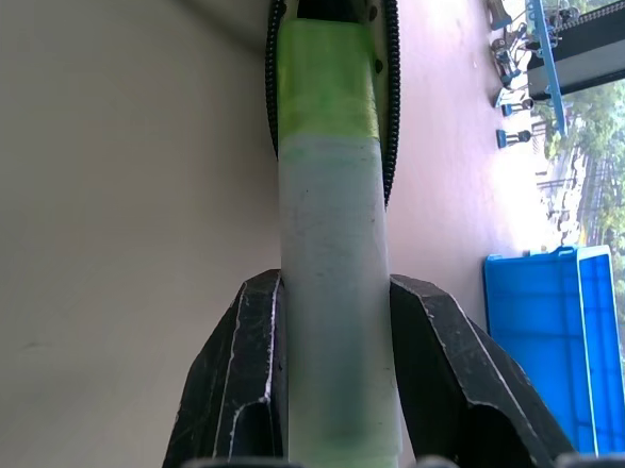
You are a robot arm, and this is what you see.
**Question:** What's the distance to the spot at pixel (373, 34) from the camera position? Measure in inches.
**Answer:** 4.4 in.

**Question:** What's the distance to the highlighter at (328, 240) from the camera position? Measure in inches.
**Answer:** 3.6 in.

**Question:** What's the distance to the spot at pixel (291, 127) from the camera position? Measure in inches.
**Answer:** 3.9 in.

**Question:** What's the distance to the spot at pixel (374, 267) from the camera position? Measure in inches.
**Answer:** 3.6 in.

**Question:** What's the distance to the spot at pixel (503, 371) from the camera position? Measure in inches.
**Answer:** 2.5 in.

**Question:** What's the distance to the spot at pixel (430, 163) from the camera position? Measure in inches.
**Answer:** 14.5 in.

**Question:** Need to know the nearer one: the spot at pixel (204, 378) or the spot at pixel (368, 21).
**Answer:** The spot at pixel (204, 378).

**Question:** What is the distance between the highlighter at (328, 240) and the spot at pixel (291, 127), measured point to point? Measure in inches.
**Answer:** 1.2 in.

